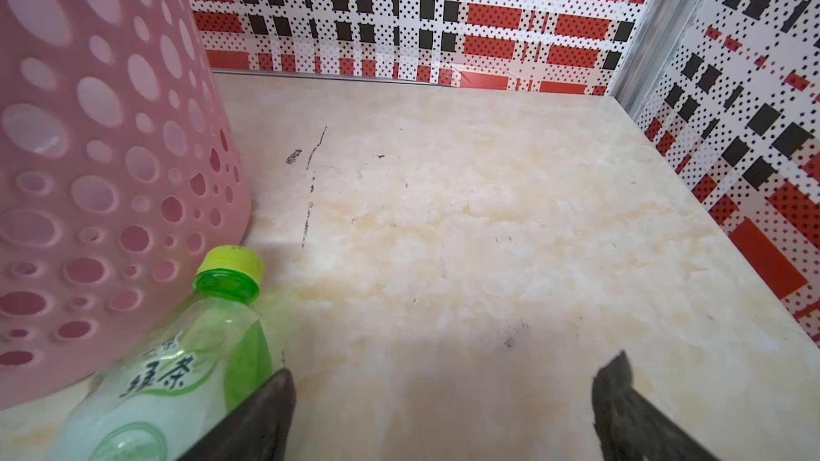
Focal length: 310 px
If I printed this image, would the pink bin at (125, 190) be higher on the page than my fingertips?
Yes.
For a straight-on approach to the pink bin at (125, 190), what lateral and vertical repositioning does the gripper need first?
Left by 12.8cm, then up by 4.1cm.
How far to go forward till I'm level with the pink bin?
Approx. 5.1cm.
